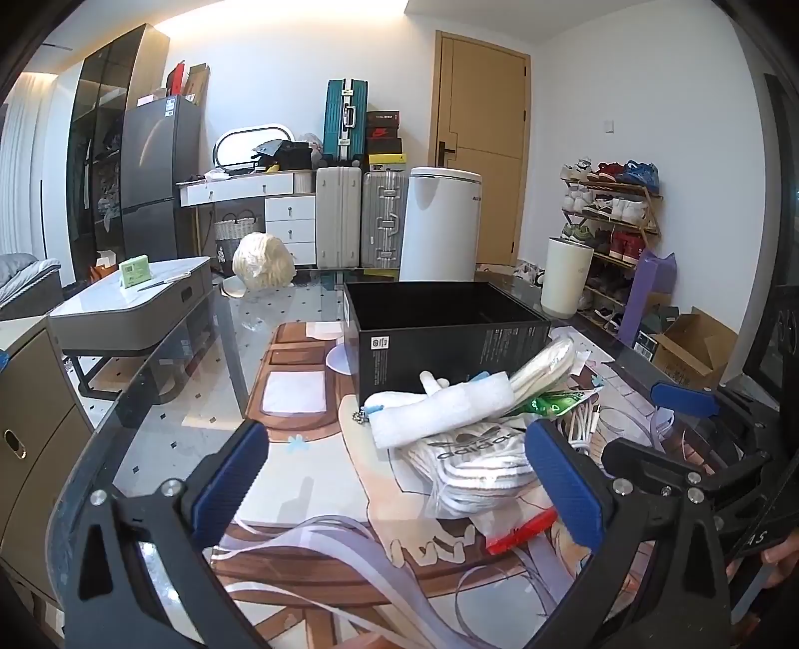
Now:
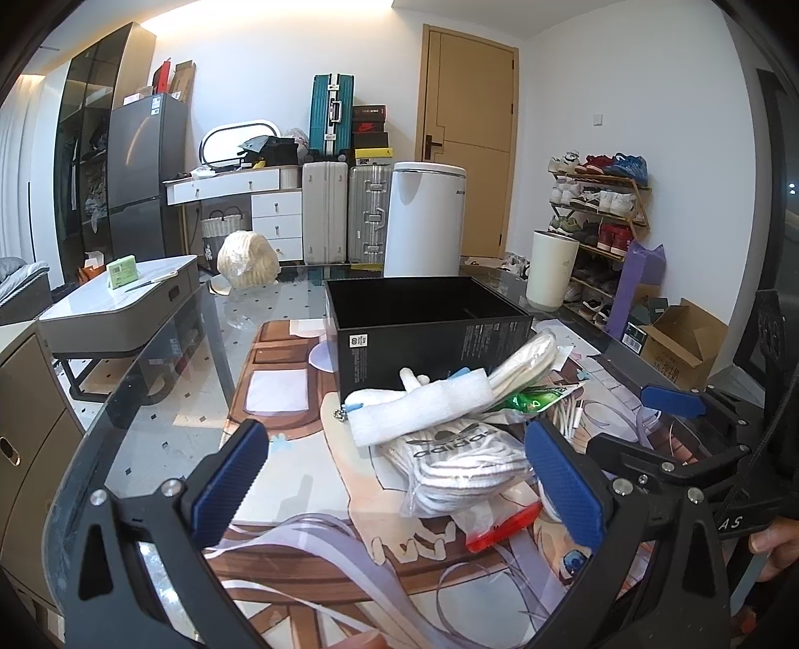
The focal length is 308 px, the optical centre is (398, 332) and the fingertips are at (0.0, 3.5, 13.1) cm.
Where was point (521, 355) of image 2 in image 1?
[540, 359]
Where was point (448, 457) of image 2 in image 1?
[472, 458]
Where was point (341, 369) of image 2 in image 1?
[361, 371]
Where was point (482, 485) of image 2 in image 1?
[507, 485]
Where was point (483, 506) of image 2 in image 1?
[503, 508]
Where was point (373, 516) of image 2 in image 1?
[392, 519]
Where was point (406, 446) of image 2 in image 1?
[427, 448]
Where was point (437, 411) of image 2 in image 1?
[458, 413]
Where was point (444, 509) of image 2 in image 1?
[469, 511]
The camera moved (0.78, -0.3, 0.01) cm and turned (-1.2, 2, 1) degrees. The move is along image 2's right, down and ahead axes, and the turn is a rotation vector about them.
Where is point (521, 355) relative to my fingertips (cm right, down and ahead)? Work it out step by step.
Same point in image 1: (540, 359)
Lens distortion: small
With the camera's turn undone = (540, 359) rotated by (1.2, -2, -1) degrees = (527, 350)
Disparity in x = 527 - 521 = 6 px, too small to triangulate
Depth ≈ 21.0 cm
Right of the camera ≈ 8.9 cm
Down from the camera ≈ 1.7 cm
From the fingertips = (right, down, depth) - fingertips = (8.9, 1.7, 21.0) - (0.0, 3.5, 13.1) = (8.9, -1.8, 7.9) cm
Between the fingers? no
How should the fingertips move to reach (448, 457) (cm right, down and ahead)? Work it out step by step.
Same point in image 1: (472, 458)
Lens distortion: too large to triangulate
Depth ≈ 13.6 cm
Right of the camera ≈ 2.4 cm
Down from the camera ≈ 5.9 cm
From the fingertips = (right, down, depth) - fingertips = (2.4, 5.9, 13.6) - (0.0, 3.5, 13.1) = (2.4, 2.4, 0.5) cm
Between the fingers? no
